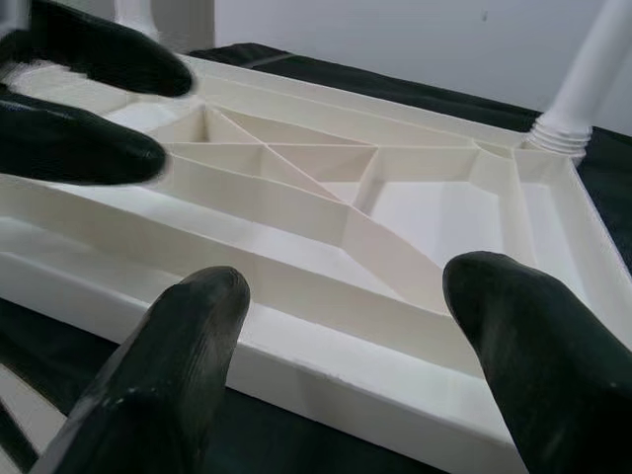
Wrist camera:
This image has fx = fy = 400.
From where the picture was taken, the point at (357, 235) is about 20.5 centimeters away.
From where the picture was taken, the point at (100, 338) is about 17.3 centimeters away.
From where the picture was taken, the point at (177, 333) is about 6.4 centimeters away.
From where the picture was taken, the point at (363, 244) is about 20.3 centimeters away.
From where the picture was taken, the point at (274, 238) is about 21.5 centimeters away.
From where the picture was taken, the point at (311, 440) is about 14.9 centimeters away.
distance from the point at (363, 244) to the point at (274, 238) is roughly 4.8 centimeters
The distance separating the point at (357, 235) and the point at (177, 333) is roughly 14.8 centimeters.
